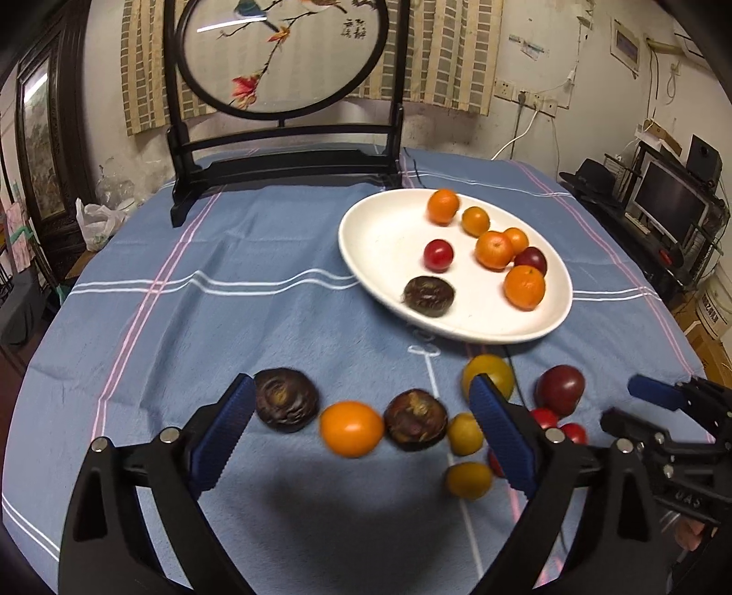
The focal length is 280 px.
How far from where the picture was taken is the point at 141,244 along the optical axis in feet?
0.98

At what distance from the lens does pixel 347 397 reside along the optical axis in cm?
18.6

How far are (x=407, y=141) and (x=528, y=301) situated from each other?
1.00 m

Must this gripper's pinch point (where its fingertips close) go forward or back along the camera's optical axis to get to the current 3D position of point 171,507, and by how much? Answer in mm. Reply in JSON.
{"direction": "back", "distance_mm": 92}

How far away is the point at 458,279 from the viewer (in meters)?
0.27

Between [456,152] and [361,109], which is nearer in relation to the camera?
[361,109]

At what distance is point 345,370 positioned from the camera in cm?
20.0

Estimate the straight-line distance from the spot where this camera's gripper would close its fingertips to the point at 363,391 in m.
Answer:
0.07

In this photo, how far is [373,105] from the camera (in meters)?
0.87

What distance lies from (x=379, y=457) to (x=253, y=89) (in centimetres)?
44.8

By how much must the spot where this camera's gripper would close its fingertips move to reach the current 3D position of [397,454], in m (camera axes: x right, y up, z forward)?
(0.023, -0.063, 0.030)

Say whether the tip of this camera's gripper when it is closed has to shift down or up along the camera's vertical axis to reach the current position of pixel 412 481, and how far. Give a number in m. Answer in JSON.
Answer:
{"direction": "down", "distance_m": 0.076}

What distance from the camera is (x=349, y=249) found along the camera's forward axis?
25.3 centimetres

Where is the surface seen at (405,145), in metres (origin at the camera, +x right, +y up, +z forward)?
(0.176, 0.632, 1.008)

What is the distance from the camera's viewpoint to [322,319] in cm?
23.1

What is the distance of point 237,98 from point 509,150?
3.672 feet

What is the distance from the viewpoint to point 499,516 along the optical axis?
0.406 ft

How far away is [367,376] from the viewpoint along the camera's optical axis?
0.20 m

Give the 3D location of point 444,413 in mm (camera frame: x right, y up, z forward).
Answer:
(52, -71, 163)

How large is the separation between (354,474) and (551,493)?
0.13m

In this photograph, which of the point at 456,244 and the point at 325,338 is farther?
the point at 456,244

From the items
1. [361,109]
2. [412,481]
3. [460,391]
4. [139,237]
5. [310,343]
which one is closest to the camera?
[412,481]

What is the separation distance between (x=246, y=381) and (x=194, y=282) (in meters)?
0.19

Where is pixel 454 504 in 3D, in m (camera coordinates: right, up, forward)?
(0.057, -0.125, 0.134)

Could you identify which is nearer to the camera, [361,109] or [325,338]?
[325,338]

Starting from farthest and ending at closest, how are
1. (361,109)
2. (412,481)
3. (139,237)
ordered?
(361,109) → (139,237) → (412,481)

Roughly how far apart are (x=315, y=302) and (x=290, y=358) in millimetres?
58
